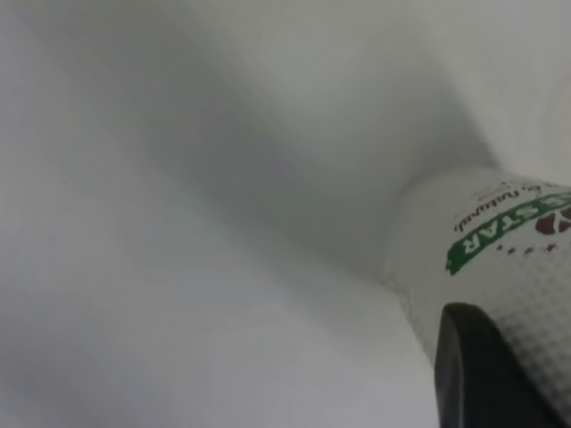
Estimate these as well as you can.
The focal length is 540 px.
[request] Please tell me the depth of the spot at pixel (350,42) as seen from the camera. Give it in metres. Digits only.
[reply] 0.205
[request] Please tell me the depth of the spot at pixel (244,303) as seen from the camera. Give it in metres. Digits only.
[reply] 0.232
[request] Please tell me the depth of the spot at pixel (222,66) as seen from the camera. Give it in metres. Digits only.
[reply] 0.199
[request] Please tell me the depth of the spot at pixel (356,163) as seen from the camera. Give it in metres. Digits only.
[reply] 0.220
